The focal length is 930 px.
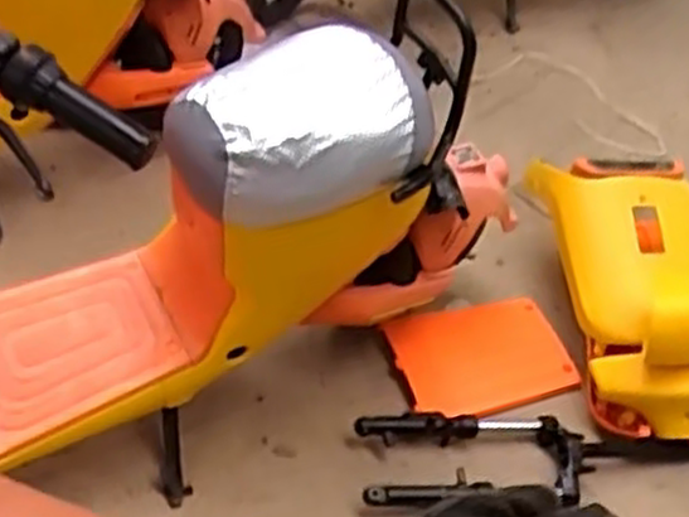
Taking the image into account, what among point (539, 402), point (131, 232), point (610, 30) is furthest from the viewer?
point (610, 30)

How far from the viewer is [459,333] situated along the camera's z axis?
5.963 ft

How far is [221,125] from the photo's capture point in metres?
1.171

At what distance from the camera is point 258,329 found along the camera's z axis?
1.453m

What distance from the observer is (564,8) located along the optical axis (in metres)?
2.791

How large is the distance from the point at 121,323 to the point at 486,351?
0.706 metres

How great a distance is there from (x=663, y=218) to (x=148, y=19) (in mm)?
1145

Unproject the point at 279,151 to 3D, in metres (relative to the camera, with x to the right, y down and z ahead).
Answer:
(-0.085, -0.138, 1.201)

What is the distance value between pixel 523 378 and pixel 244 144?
2.679ft

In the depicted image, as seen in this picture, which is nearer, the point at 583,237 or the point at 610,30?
the point at 583,237

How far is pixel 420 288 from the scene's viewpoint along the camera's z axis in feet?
5.301

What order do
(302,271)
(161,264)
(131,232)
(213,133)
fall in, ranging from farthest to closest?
(131,232), (161,264), (302,271), (213,133)

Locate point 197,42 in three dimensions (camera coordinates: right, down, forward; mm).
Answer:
(-327, -479, 2060)

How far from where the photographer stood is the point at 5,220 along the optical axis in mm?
1990

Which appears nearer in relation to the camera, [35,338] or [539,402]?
[35,338]

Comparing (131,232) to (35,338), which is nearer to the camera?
(35,338)

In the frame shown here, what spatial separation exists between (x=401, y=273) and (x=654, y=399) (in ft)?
1.576

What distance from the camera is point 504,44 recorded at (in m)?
2.590

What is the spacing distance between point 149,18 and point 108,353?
2.891ft

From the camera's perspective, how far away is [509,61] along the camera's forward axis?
250.8cm

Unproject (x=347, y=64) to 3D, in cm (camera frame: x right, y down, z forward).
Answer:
(0.3, -25.6, 123.1)

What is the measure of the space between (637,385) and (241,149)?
2.722ft

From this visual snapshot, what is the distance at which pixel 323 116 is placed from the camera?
3.974 feet
